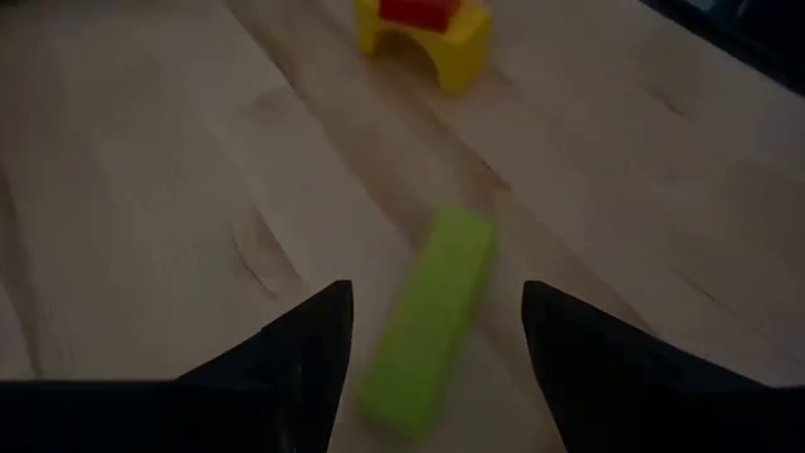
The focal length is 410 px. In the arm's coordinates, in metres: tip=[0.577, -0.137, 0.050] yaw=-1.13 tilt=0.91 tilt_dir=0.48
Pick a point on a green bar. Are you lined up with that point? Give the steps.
Green bar: at (433, 313)
Spot straight below the gripper: (442, 329)
Error right in the picture ~ -0.003 m
Error up in the picture ~ 0.005 m
Picture right, in the arm's axes = (cos(yaw), sin(yaw)) = (cos(-1.13), sin(-1.13)) = (0.427, -0.904)
Picture up, in the arm's axes = (-sin(yaw), cos(yaw)) = (0.904, 0.427)
Move = error right * picture right + error up * picture up = -0.003 * (0.427, -0.904) + 0.005 * (0.904, 0.427) = (0.003, 0.005) m
Target = tip + move = (0.577, -0.137) + (0.003, 0.005) = (0.580, -0.132) m
Length of the move = sqrt(0.003**2 + 0.005**2) = 0.006 m
Lined up (within 0.02 m)? 0.006 < 0.02, so yes
